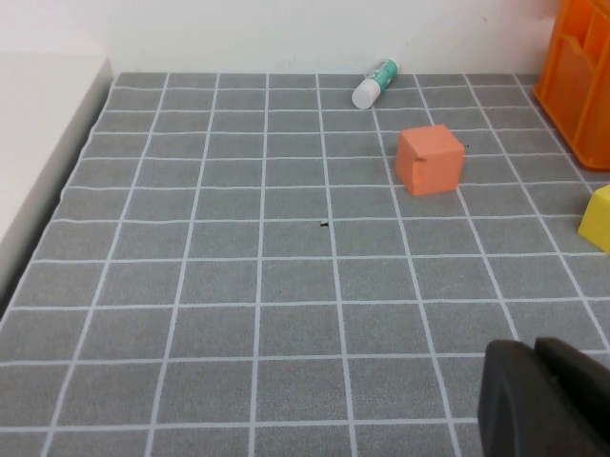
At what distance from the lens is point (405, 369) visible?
0.312m

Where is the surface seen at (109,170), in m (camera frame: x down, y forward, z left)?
(-0.051, 0.451, 0.150)

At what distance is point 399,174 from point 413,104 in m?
0.121

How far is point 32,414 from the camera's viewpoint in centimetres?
29.1

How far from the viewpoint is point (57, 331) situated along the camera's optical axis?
330mm

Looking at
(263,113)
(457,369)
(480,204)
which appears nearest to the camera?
(457,369)

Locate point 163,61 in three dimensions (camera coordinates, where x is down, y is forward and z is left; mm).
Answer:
(-174, 575, 137)

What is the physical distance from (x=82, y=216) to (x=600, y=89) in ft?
1.258

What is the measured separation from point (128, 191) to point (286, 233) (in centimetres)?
12.7

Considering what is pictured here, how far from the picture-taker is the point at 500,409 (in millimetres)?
99

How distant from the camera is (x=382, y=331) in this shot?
1.089 feet

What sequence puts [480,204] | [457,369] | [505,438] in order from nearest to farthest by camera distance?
1. [505,438]
2. [457,369]
3. [480,204]

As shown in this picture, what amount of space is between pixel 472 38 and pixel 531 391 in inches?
21.15

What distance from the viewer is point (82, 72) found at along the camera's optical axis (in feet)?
1.794

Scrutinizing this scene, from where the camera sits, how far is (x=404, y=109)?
0.529 metres

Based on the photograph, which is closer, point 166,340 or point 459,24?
point 166,340

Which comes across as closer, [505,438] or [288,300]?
[505,438]

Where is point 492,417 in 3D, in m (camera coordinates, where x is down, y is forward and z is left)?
(0.033, 0.105, -0.035)

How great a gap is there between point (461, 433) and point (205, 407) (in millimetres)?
128

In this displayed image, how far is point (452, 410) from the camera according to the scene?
0.964 feet

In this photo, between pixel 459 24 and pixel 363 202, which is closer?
pixel 363 202

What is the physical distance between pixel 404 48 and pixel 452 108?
3.31 inches

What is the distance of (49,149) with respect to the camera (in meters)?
0.451
